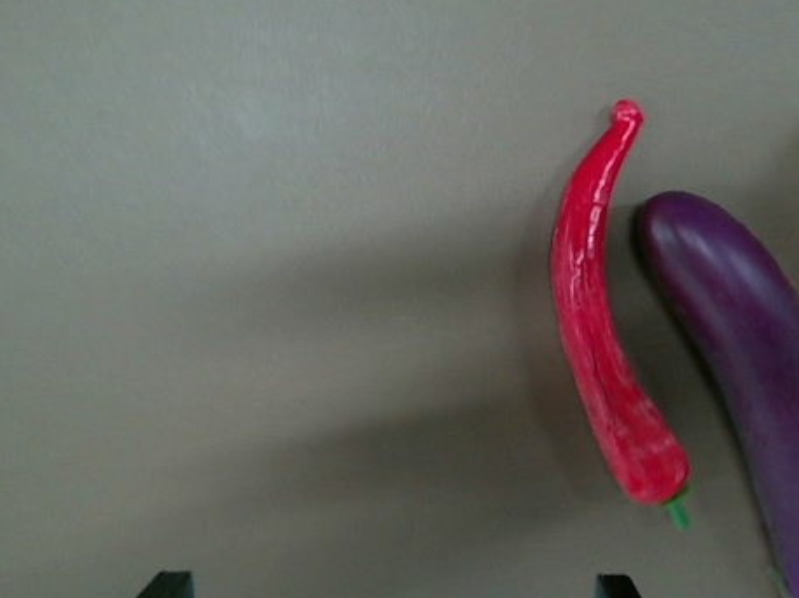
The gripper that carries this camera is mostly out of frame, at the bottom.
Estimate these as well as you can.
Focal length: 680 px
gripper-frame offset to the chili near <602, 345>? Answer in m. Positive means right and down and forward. (0.073, -0.049, 0.102)
